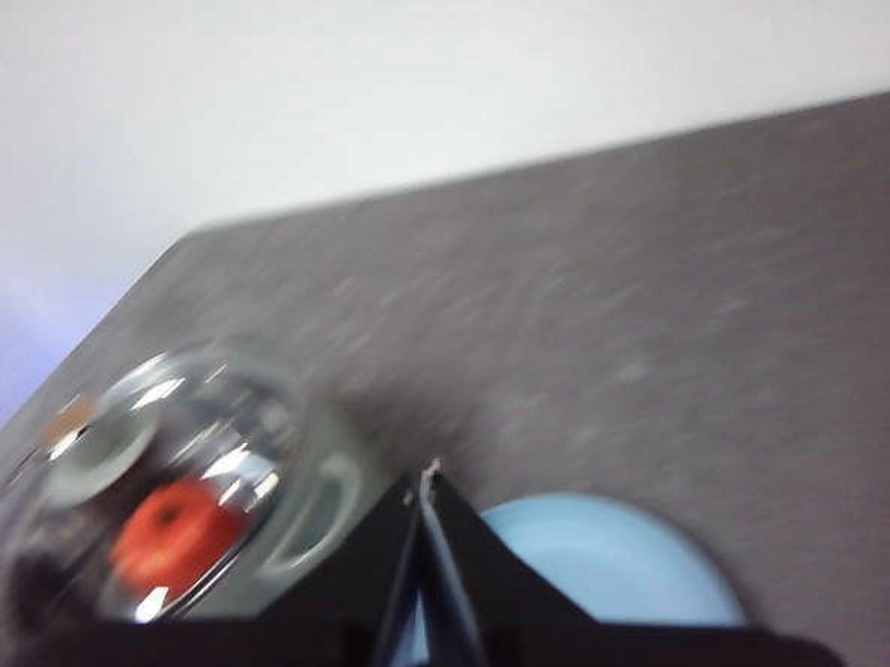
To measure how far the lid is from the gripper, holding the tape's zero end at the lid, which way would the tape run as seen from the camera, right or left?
right
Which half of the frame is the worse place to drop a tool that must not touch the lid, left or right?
left
